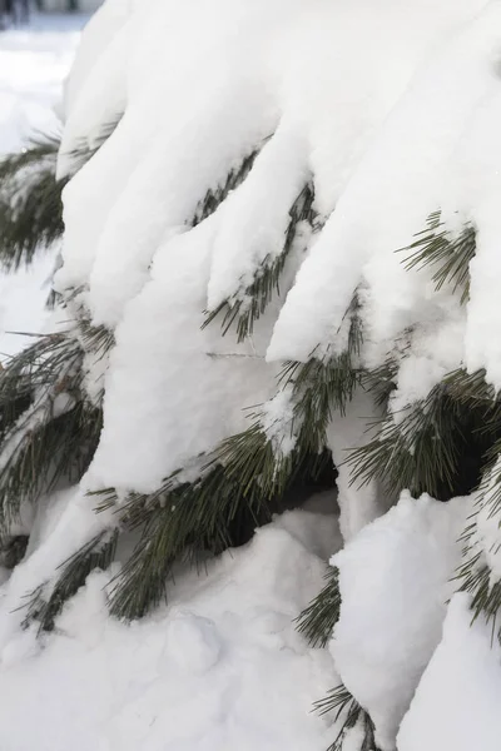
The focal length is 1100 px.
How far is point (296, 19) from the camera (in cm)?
135.8
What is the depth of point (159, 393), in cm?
136.8
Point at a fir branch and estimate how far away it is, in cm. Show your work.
Location: (198, 515)
Edges: (110, 595), (316, 457)
Size in pixels = sqrt((316 - 110)^2 + (595 - 457)^2) = 248 px
Real size ≈ 32.0 cm
Depth = focal length * real size / size in pixels = 1100 * 32.0 / 248 = 141.9 cm
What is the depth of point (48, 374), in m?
1.554
